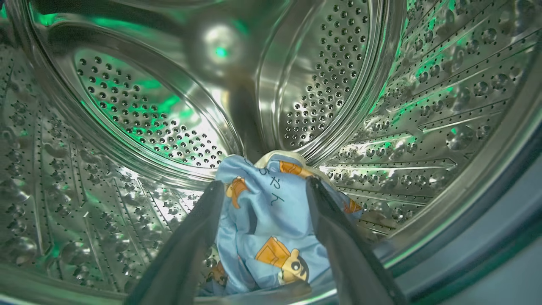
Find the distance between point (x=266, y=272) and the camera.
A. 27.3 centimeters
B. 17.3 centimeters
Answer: B
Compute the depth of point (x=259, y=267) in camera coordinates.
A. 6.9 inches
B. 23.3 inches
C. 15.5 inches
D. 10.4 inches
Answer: A
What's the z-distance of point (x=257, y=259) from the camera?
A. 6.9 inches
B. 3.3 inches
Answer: A
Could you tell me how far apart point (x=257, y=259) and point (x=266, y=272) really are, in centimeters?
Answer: 1.3 centimeters
